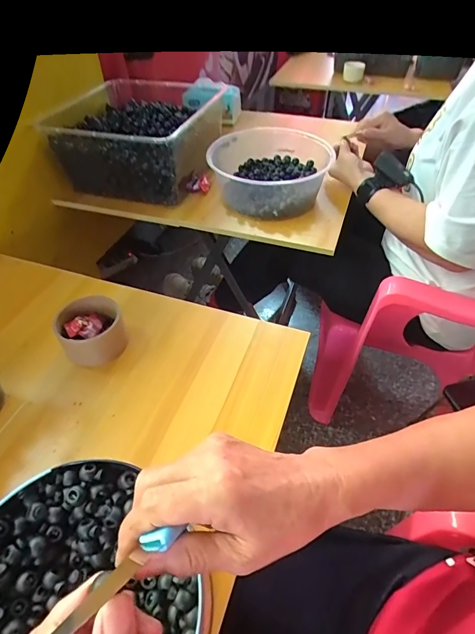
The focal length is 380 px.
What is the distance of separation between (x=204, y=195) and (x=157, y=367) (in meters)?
0.43

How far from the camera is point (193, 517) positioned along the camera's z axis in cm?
21.5

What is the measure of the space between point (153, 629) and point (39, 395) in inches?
13.24

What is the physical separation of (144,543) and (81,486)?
0.13 metres

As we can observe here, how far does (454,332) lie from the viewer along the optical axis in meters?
0.69

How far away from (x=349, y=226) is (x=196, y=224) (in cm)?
32.4

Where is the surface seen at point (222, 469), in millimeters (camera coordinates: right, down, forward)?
(-9, 93, 229)

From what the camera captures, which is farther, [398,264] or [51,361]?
[398,264]

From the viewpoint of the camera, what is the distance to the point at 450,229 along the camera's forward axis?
541 mm

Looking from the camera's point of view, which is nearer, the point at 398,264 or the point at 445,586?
the point at 445,586

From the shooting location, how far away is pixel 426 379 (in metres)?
1.06

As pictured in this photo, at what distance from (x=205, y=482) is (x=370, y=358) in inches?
38.70

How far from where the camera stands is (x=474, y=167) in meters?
0.49

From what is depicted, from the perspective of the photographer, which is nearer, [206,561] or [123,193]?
[206,561]

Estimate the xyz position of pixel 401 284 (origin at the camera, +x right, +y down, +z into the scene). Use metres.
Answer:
(0.283, -0.056, 0.648)

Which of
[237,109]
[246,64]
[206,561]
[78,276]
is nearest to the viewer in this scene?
[206,561]

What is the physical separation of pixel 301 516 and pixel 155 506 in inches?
3.50

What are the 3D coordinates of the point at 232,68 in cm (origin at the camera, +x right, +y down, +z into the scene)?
(-2.3, -105.2, 159.2)

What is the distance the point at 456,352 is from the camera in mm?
758

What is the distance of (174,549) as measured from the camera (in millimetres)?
215

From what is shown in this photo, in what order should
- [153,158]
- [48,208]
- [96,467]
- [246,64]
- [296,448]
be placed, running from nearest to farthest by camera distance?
[96,467], [153,158], [48,208], [296,448], [246,64]

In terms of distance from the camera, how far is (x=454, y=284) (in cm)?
62.7

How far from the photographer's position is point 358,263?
2.761 feet
